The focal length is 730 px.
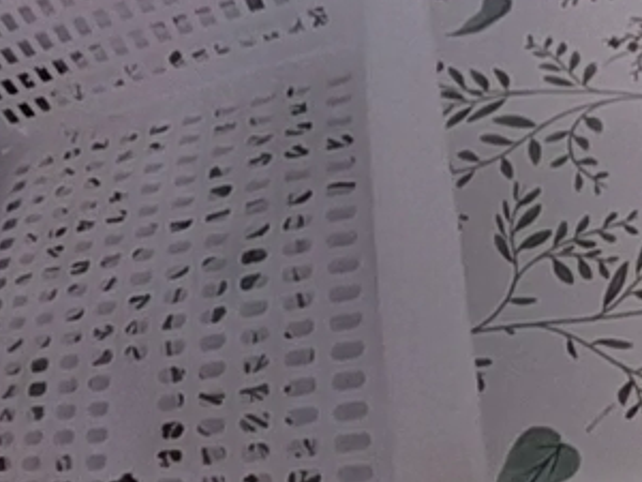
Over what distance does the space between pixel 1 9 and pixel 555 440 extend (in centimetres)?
26.5

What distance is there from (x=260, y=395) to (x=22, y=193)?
16.4 centimetres

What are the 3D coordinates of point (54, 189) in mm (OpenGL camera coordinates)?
(-121, 21, -316)

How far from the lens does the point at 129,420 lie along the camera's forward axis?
24.9cm

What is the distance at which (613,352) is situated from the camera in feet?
0.65

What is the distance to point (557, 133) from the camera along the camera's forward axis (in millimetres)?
233

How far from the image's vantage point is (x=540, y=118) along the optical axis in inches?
9.39

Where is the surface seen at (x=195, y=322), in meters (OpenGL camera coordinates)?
(-0.044, -0.029, -0.255)

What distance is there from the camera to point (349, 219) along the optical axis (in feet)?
0.82

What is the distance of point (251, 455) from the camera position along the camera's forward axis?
0.750 feet

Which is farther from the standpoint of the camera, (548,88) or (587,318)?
(548,88)

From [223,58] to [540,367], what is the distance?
6.88 inches

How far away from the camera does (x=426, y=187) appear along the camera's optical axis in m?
0.13

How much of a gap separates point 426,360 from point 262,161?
17.5 centimetres

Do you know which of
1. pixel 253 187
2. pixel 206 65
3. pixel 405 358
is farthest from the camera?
pixel 206 65

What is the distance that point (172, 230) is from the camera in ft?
0.92

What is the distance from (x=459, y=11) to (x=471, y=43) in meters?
0.02

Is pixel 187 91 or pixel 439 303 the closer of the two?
pixel 439 303

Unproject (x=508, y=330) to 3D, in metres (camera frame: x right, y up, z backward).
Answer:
(0.055, -0.027, -0.213)

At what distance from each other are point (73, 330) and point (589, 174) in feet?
0.65

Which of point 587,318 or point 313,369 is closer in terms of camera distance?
point 587,318

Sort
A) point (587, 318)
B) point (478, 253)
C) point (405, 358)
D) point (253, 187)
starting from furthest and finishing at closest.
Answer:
point (253, 187) > point (478, 253) > point (587, 318) > point (405, 358)

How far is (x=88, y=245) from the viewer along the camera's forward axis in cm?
29.4
